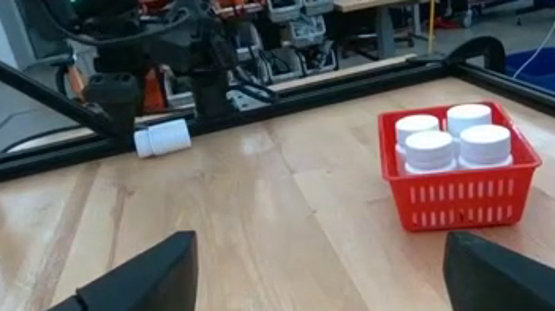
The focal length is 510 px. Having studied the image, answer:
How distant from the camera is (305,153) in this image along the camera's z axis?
23.97 inches

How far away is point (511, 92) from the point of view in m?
0.66

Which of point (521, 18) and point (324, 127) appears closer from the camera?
point (324, 127)

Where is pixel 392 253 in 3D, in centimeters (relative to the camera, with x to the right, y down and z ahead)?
(8.9, 7.6, 39.4)

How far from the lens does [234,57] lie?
0.73 metres

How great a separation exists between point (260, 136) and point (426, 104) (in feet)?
0.75

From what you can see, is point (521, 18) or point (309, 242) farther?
point (521, 18)

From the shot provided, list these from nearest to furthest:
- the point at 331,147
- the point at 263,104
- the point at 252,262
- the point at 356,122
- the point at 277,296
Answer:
the point at 277,296
the point at 252,262
the point at 331,147
the point at 356,122
the point at 263,104

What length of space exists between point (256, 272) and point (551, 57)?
295.9 centimetres

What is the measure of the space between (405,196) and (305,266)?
95 millimetres

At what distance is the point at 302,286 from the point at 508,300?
304 mm

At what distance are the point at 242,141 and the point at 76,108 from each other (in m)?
0.23

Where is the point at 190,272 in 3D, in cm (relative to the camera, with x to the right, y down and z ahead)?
(-1.7, 2.3, 9.7)

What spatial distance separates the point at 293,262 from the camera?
40.6 centimetres

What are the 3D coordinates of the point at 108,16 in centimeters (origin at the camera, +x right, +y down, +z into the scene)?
(-18.7, -15.3, 56.1)

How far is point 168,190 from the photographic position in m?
0.58

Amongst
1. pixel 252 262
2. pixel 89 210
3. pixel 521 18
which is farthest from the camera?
pixel 521 18

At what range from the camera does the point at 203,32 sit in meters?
0.68

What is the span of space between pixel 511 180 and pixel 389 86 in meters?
0.41

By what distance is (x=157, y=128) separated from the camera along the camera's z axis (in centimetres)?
69.7

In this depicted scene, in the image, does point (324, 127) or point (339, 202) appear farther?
point (324, 127)

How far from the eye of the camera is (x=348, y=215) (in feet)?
1.51

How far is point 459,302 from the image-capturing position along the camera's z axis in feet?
0.32
